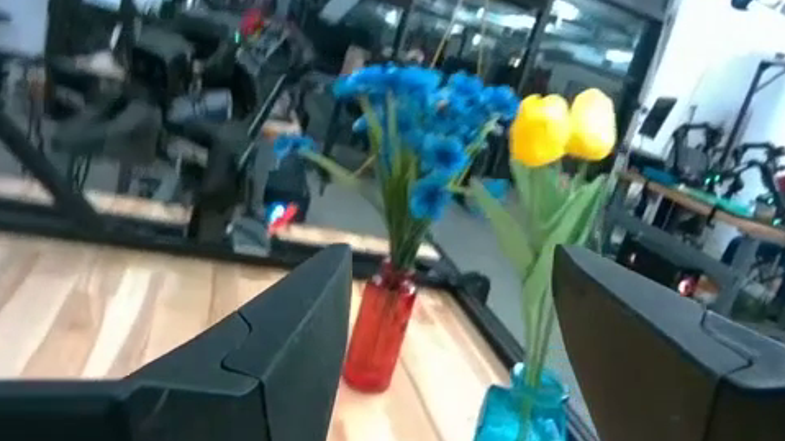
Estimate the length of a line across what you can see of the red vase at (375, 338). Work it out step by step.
Physical span ~ 13.0 cm
Edges: (360, 390), (397, 268)
Span in the image = sqrt((397 - 360)**2 + (390 - 268)**2) = 127 px
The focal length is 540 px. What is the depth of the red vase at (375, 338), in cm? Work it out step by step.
Depth = focal length * physical span / span in the image = 540 * 13.0 / 127 = 55.3 cm
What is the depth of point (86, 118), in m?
0.462
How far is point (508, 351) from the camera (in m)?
0.671
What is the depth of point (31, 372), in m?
0.430
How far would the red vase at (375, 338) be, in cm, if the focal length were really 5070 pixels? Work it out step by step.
Depth = focal length * physical span / span in the image = 5070 * 13.0 / 127 = 519.0 cm
